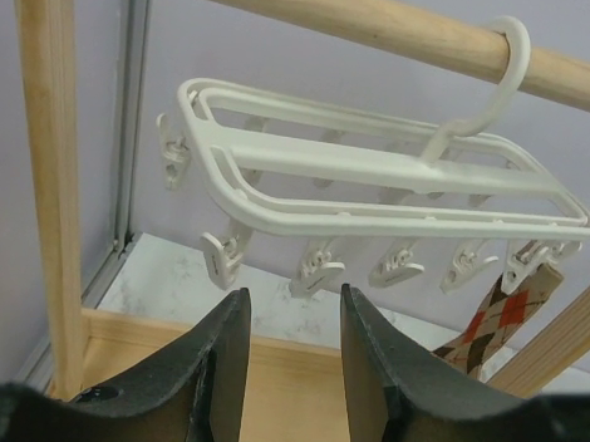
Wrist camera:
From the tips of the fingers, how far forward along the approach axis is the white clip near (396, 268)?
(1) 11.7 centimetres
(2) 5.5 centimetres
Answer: 1
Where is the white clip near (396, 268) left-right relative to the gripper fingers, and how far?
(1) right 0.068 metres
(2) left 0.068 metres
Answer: 1
